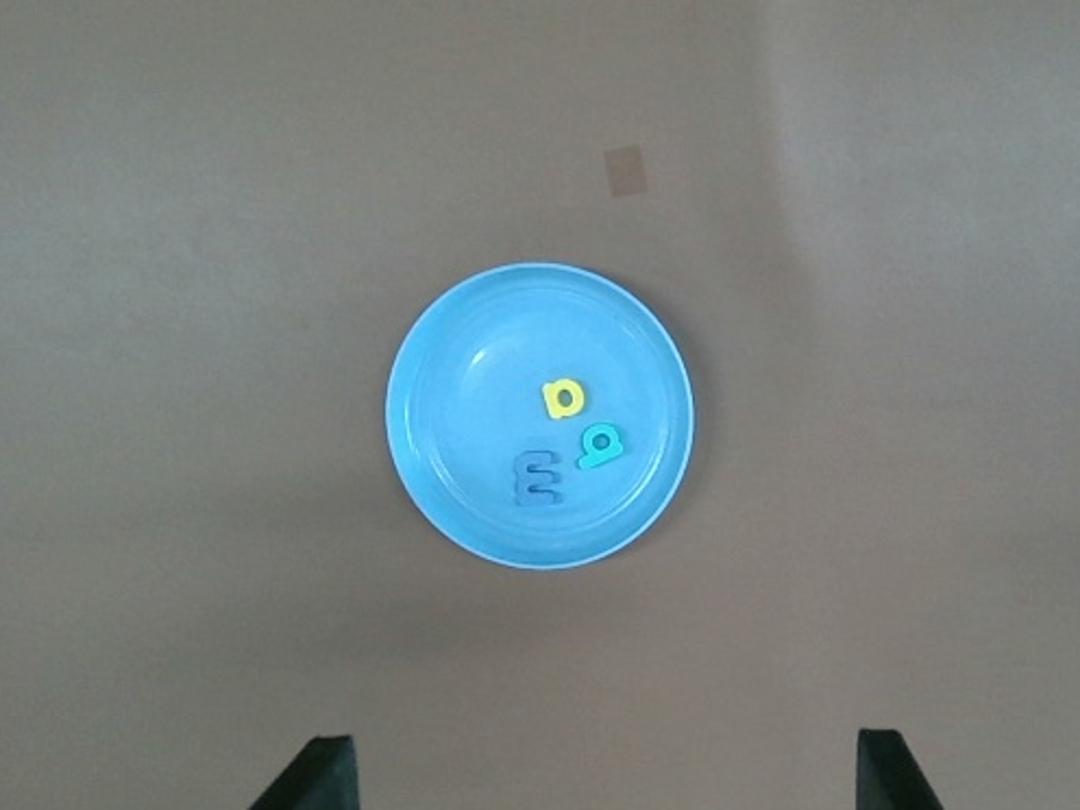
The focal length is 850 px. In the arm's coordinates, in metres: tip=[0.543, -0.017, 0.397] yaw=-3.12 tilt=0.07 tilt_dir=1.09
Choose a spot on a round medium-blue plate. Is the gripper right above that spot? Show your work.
Round medium-blue plate: at (449, 332)
Spot straight below the gripper: (668, 436)
Offset right in the picture: about -0.139 m
Offset up in the picture: about 0.071 m
Picture right, in the arm's axes = (cos(yaw), sin(yaw)) = (cos(-3.12), sin(-3.12)) = (-1.000, -0.022)
Picture up, in the arm's axes = (-sin(yaw), cos(yaw)) = (0.022, -1.000)
Move = offset right * picture right + offset up * picture up = -0.139 * (-1.000, -0.022) + 0.071 * (0.022, -1.000) = (0.141, -0.068) m
Goal = tip + move = (0.543, -0.017) + (0.141, -0.068) = (0.684, -0.085) m
Length of the move = sqrt(0.141^2 + (-0.068)^2) = 0.157 m
Lined up (within 0.02 m)? 0.157 >= 0.02, so no
